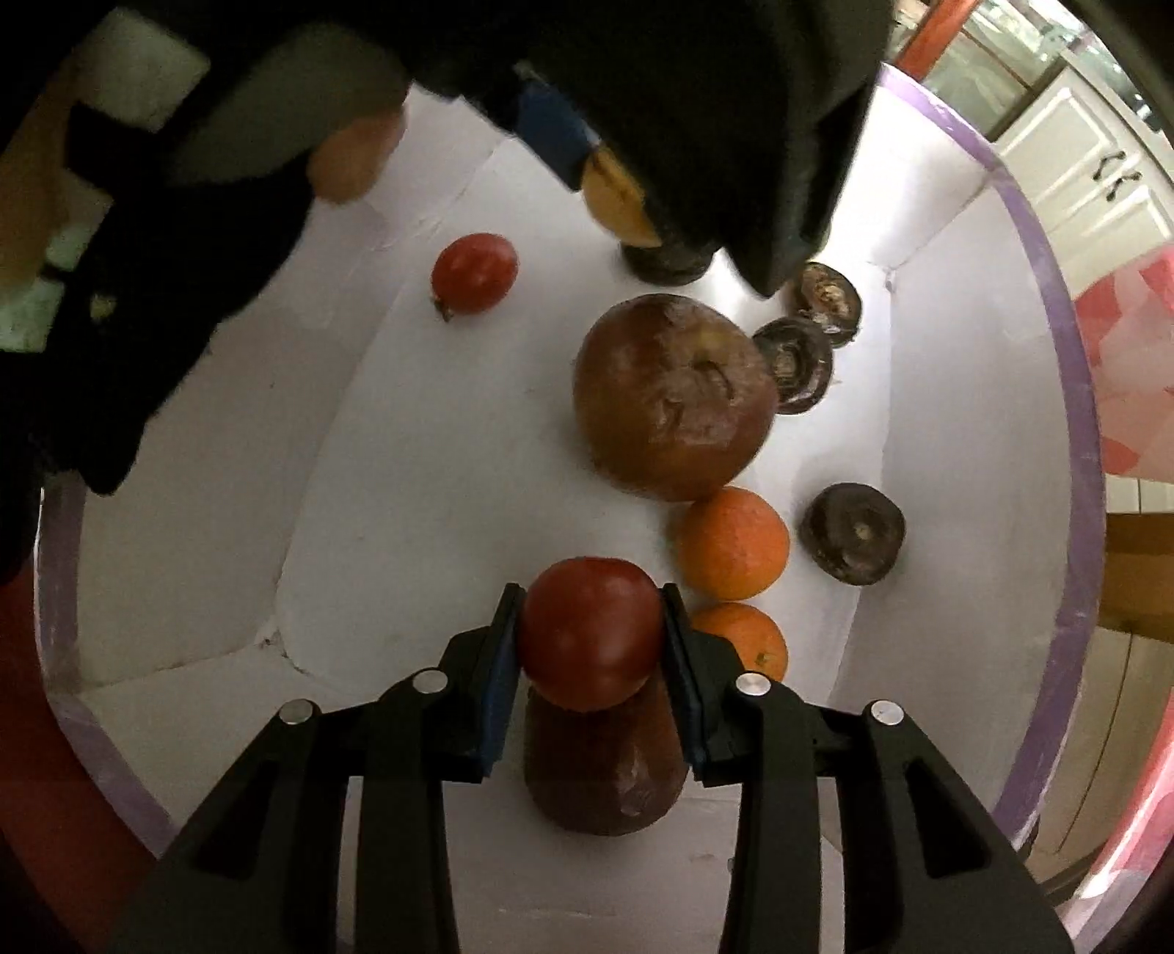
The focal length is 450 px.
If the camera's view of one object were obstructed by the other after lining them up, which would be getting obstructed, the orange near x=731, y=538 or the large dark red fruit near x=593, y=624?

the orange

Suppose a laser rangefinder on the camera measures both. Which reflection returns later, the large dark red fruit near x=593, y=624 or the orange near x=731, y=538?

the orange

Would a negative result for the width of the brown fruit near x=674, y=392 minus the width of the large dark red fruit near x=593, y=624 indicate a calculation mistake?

yes

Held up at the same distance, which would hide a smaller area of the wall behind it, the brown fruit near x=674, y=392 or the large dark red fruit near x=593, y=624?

the large dark red fruit

